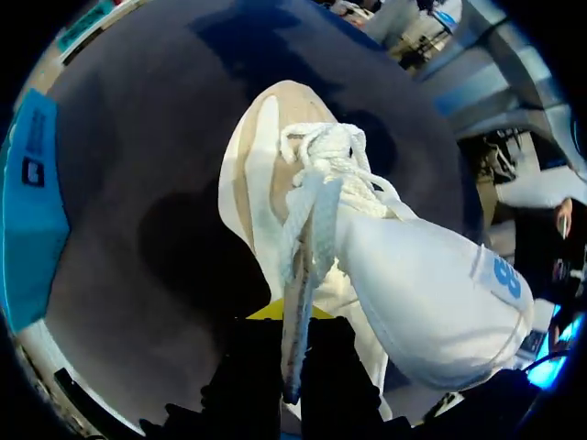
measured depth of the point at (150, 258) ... 16.9cm
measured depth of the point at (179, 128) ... 17.6cm
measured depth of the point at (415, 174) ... 23.7cm
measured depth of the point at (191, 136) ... 17.9cm
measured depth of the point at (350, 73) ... 22.2cm
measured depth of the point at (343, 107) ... 21.6cm
